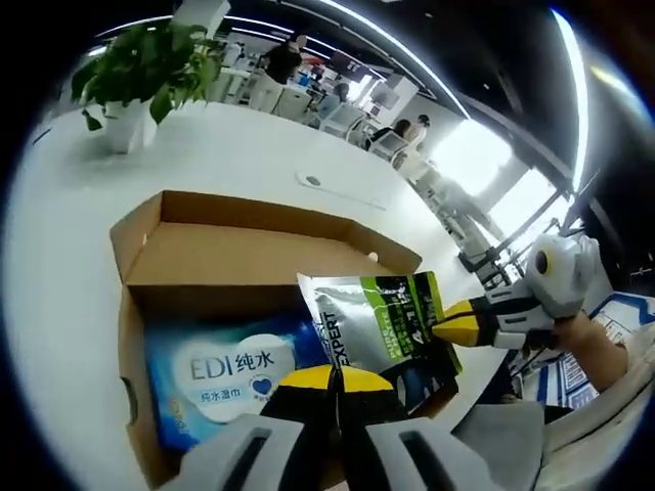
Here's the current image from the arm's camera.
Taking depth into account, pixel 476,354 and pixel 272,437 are 54.4cm apart.
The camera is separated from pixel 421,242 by 61.5cm.
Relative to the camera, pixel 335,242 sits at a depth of 34.5cm.
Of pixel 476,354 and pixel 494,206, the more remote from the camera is pixel 494,206.
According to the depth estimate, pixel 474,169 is 362.1cm from the camera.
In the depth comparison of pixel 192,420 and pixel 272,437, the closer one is pixel 272,437.
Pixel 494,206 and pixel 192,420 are 484.0cm apart.
